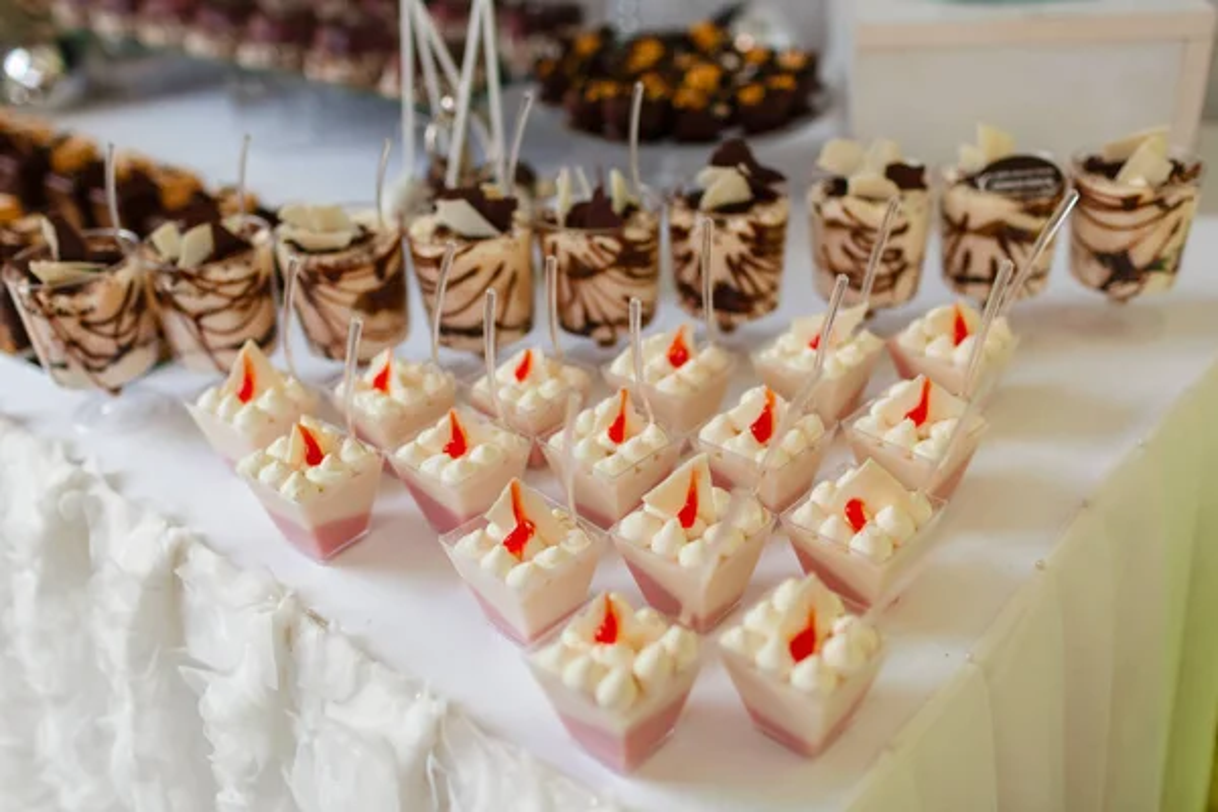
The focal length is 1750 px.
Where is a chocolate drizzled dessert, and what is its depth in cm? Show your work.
Pixel: (735, 236)
Endpoints: (725, 329), (737, 139)
Span in the image = √((737 - 725)² + (329 - 139)²) = 190 px
Physical span ≈ 8.2 cm
Distance from the camera = focal length · physical span / span in the image = 1750 · 8.2 / 190 = 75.5 cm
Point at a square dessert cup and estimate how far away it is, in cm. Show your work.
Pixel: (607, 723)
Endpoints: (530, 670), (674, 729)
Span in the image = √((674 - 530)² + (729 - 670)²) = 156 px
Physical span ≈ 4.9 cm
Distance from the camera = focal length · physical span / span in the image = 1750 · 4.9 / 156 = 55.0 cm
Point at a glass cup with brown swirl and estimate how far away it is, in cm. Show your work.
Pixel: (605, 271)
Endpoints: (587, 337), (632, 201)
Span in the image = √((632 - 587)² + (337 - 201)²) = 143 px
Physical span ≈ 6.1 cm
Distance from the camera = focal length · physical span / span in the image = 1750 · 6.1 / 143 = 74.7 cm
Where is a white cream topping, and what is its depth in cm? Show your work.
Pixel: (620, 652)
Endpoints: (534, 656), (697, 650)
Span in the image = √((697 - 534)² + (656 - 650)²) = 163 px
Physical span ≈ 5.2 cm
Distance from the camera = focal length · physical span / span in the image = 1750 · 5.2 / 163 = 55.8 cm
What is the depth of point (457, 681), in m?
0.60
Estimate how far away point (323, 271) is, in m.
0.74
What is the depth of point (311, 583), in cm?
65.0
